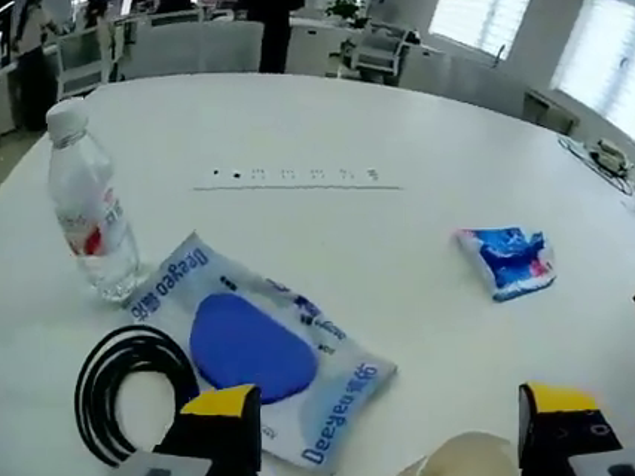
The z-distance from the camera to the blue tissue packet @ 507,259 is 325 millimetres.
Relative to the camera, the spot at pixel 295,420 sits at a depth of 189 millimetres.
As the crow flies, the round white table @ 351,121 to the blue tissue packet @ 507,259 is 429 millimetres.
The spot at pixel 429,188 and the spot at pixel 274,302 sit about 313 millimetres from each other.
